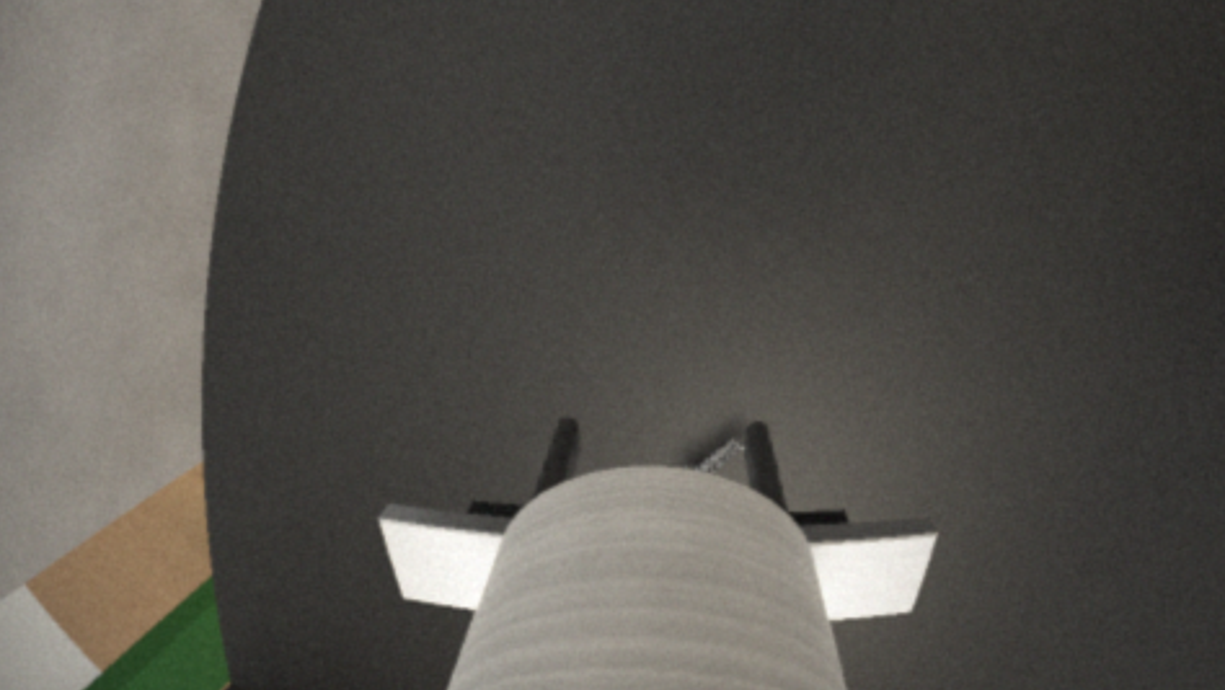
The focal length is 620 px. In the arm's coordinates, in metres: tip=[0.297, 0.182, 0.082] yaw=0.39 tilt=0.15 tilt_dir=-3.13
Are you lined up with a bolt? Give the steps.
Bolt: pixel (719, 456)
Spot straight below the gripper: (694, 343)
Offset right in the picture ~ 0.012 m
Offset up in the picture ~ -0.043 m
Picture right, in the arm's axes = (cos(yaw), sin(yaw)) = (cos(0.39), sin(0.39)) = (0.925, 0.380)
Picture up, in the arm's axes = (-sin(yaw), cos(yaw)) = (-0.380, 0.925)
Move = offset right * picture right + offset up * picture up = 0.012 * (0.925, 0.380) + (-0.043) * (-0.380, 0.925) = (0.027, -0.035) m
New position = tip + move = (0.297, 0.182) + (0.027, -0.035) = (0.324, 0.147) m
Distance to move = sqrt(0.027**2 + (-0.035)**2) = 0.044 m
Lined up (within 0.02 m)? 0.044 >= 0.02, so no
